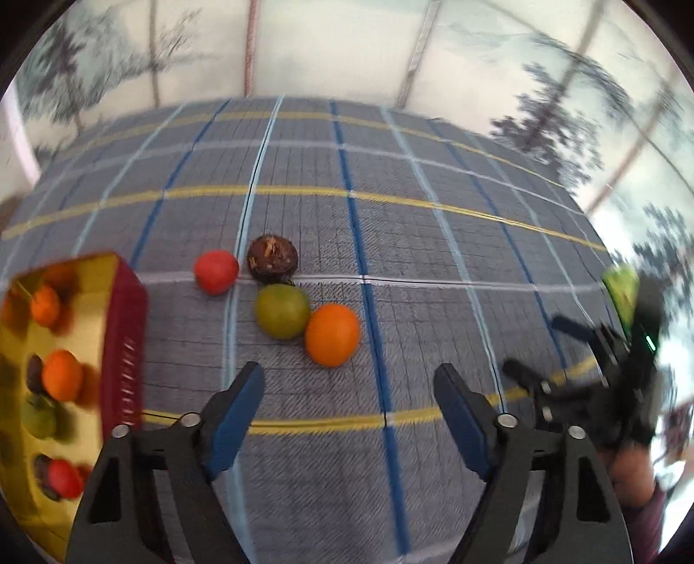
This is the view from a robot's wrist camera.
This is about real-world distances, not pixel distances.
spatial distance point (293,317) to point (151,182) = 0.262 metres
camera depth of point (438,326) = 0.207 metres
point (293,317) depth (from camera) = 0.159 metres
